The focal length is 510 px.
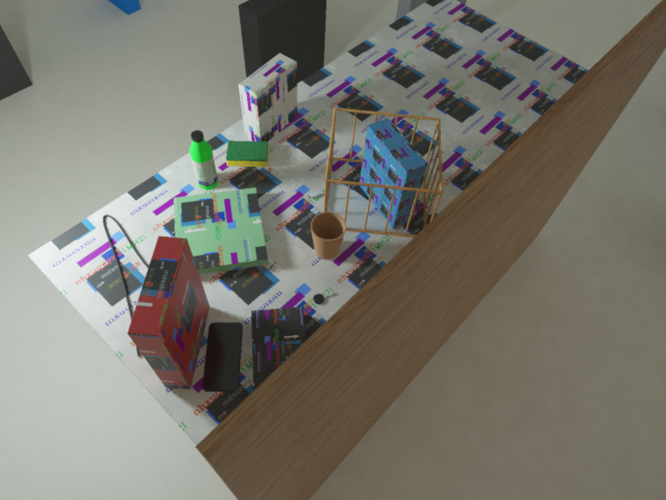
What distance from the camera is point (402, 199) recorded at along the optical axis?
1247 mm

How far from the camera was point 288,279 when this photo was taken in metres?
1.248

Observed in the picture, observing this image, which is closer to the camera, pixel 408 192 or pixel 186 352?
pixel 186 352

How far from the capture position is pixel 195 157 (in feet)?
4.209

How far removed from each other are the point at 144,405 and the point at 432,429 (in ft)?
3.553

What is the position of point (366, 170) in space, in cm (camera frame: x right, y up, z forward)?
(8.8, 21.0, 134.5)

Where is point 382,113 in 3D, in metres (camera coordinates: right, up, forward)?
(0.128, 0.351, 1.307)

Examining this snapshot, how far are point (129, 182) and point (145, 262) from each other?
1387 millimetres

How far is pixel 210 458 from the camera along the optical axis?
544mm

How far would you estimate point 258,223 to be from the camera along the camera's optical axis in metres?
1.300

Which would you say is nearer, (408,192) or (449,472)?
(408,192)

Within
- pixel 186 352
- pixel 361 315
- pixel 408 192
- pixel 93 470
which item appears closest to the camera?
pixel 361 315

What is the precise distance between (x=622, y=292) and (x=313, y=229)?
1.724m

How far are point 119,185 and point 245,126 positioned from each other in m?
1.282

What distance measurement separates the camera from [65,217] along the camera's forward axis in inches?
92.58

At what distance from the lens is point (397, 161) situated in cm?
117.8

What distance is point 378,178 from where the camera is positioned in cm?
130.1

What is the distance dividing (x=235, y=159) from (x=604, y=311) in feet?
5.753

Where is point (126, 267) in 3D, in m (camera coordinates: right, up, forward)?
(-0.504, -0.042, 1.244)

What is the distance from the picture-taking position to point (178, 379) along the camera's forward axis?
1.035 meters

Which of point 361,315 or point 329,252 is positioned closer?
point 361,315

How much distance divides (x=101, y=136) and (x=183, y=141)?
16.59 inches

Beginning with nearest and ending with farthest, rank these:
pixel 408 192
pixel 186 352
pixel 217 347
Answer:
pixel 186 352, pixel 217 347, pixel 408 192
